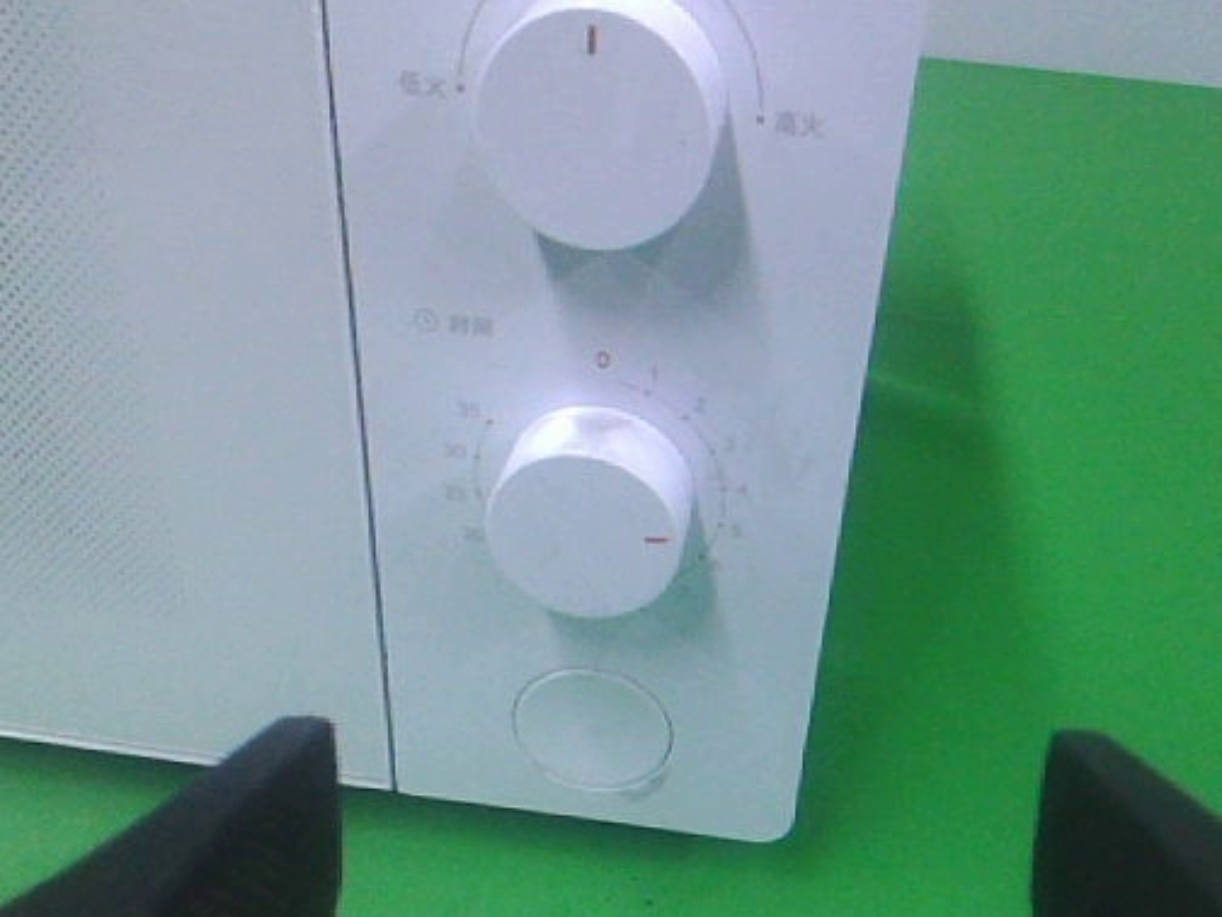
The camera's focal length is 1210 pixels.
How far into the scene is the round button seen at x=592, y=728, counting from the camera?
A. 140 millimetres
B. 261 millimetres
B

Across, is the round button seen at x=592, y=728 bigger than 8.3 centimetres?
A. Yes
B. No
B

